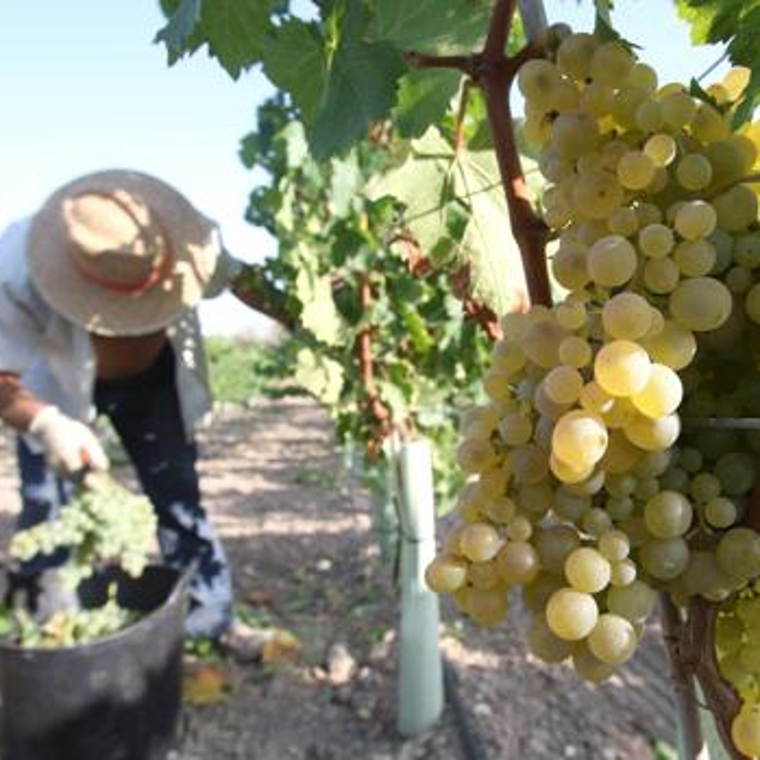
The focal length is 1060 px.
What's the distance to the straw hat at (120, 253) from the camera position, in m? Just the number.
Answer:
1.96
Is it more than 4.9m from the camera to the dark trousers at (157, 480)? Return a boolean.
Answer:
False
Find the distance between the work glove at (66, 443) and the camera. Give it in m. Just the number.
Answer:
2.02
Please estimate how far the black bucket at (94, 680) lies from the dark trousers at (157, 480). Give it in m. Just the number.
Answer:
0.75
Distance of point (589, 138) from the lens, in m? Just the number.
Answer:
0.82
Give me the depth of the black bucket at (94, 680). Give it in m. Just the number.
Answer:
1.85
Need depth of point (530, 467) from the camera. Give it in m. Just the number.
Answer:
0.80
